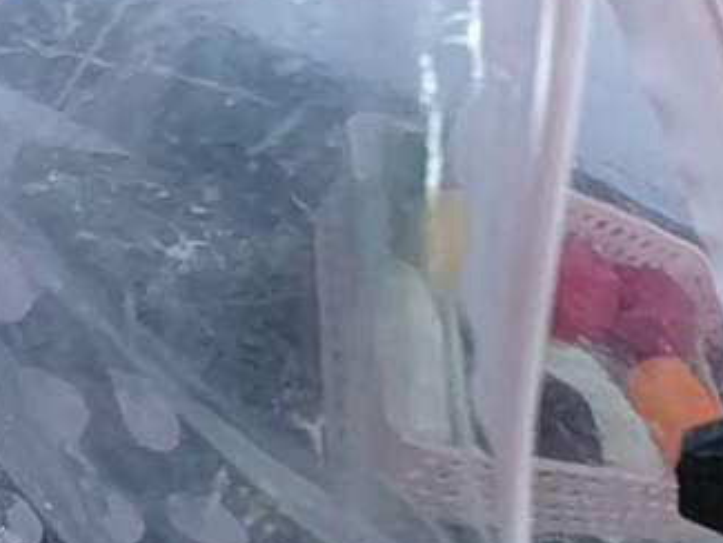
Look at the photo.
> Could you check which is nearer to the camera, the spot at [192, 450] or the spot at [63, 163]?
The spot at [192, 450].
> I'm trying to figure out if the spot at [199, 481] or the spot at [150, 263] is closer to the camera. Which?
The spot at [199, 481].
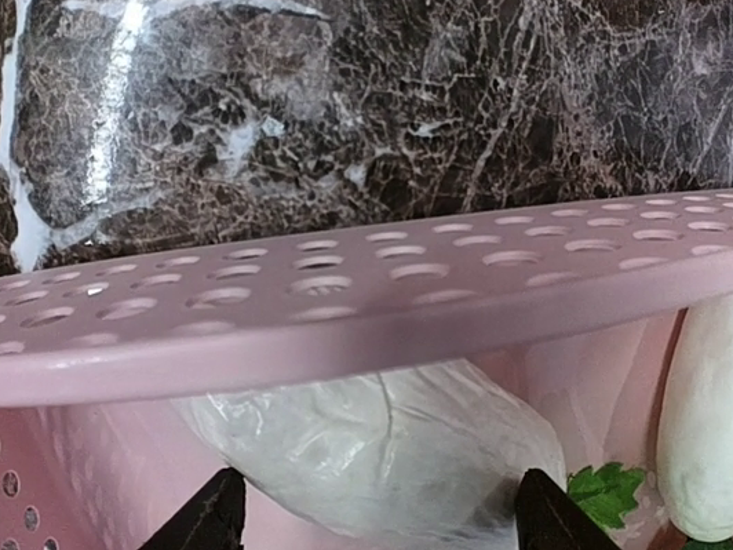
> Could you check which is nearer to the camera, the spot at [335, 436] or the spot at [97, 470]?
The spot at [335, 436].
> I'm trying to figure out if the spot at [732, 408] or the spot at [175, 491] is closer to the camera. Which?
The spot at [732, 408].
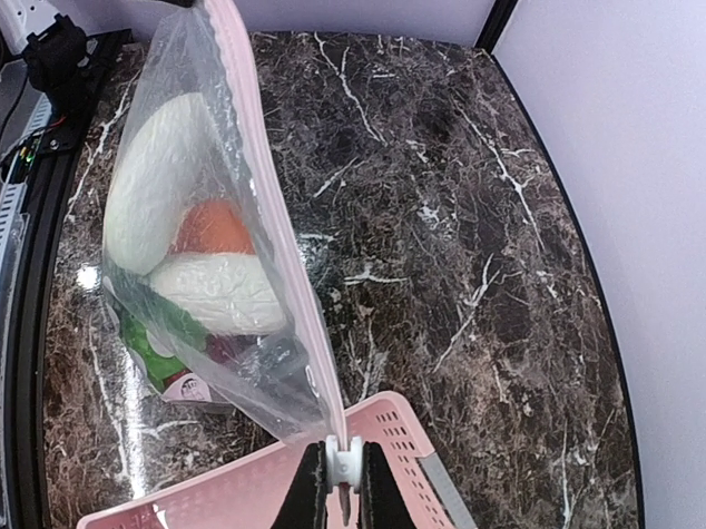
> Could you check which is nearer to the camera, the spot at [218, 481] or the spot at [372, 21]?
The spot at [218, 481].
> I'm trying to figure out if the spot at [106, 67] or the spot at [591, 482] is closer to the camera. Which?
The spot at [591, 482].
